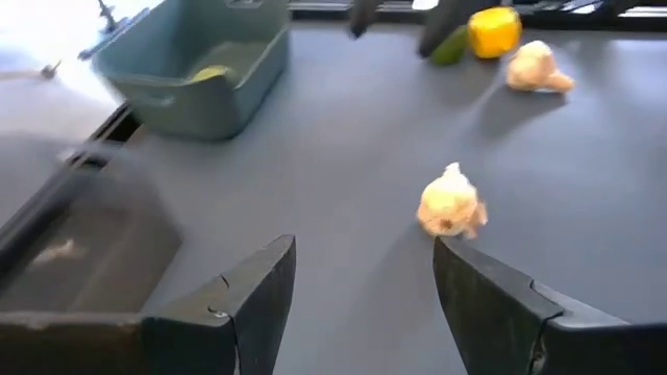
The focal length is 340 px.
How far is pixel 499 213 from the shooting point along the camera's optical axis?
260 mm

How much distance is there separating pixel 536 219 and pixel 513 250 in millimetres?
35

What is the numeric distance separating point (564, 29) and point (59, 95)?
2400 millimetres

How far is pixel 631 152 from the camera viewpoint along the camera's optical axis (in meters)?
0.28

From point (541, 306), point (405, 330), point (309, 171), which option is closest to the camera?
point (541, 306)

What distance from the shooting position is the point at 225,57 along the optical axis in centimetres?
42.9

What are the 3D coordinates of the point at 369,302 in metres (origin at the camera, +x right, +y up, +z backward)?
(0.022, -0.075, -0.229)

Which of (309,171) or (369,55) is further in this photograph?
(369,55)

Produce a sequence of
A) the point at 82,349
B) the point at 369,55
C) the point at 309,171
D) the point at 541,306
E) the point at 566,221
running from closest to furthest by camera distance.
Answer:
the point at 82,349 → the point at 541,306 → the point at 566,221 → the point at 309,171 → the point at 369,55

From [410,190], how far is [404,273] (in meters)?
0.07

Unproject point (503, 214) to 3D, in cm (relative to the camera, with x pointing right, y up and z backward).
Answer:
(12.9, -1.7, -25.9)

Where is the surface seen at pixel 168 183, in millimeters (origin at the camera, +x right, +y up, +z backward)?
(-157, 7, -315)

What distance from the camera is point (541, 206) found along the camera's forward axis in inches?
10.22

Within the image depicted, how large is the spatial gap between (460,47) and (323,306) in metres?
0.31

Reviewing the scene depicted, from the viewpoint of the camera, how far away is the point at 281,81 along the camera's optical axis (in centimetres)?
39.4

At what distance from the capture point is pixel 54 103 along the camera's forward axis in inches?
72.98

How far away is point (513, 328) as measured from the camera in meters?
0.06

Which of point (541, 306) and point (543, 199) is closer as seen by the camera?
point (541, 306)

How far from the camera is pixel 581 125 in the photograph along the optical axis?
0.31 m

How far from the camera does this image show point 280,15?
0.39 metres

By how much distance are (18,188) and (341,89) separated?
301 mm

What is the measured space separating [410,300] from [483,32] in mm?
296

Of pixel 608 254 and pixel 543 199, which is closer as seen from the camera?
pixel 608 254
